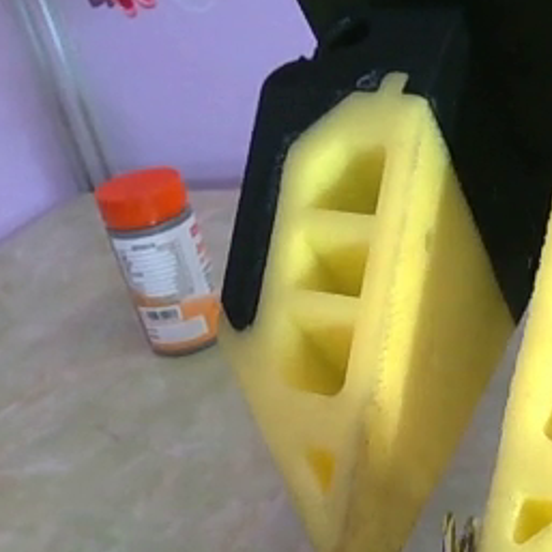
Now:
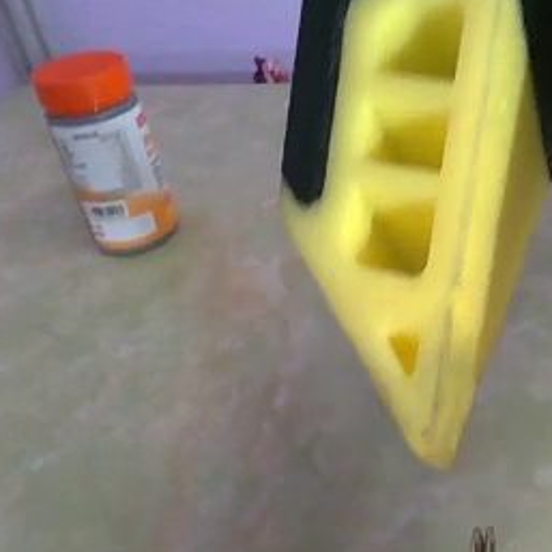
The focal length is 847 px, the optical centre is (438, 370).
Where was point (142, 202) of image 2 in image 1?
[195, 306]
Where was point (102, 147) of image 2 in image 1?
[158, 256]
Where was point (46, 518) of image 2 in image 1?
out of view
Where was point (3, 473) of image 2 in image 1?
out of view
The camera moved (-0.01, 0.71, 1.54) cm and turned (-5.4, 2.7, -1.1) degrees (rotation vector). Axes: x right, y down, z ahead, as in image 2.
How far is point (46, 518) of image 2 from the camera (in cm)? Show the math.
Match in image 1: out of view, so can't triangulate
Depth by eye ~ 34.6 cm
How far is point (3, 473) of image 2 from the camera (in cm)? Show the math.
Match in image 1: out of view, so can't triangulate
Depth by eye ~ 37.2 cm
